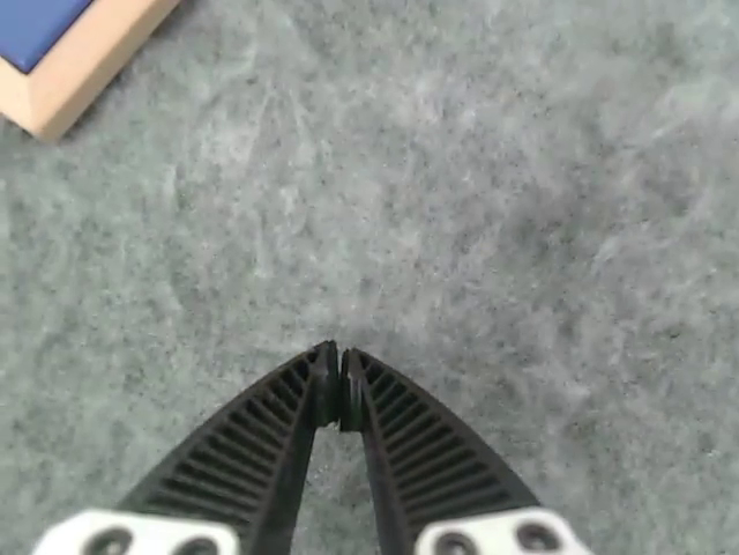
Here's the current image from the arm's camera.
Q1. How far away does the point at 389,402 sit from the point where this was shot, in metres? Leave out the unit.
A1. 0.111

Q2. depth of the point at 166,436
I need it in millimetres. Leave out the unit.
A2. 125

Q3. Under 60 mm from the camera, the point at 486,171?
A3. No

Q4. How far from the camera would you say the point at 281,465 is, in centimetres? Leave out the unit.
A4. 8.9

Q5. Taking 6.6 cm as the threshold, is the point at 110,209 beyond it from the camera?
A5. Yes

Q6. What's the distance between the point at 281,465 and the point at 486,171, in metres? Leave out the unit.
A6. 0.096

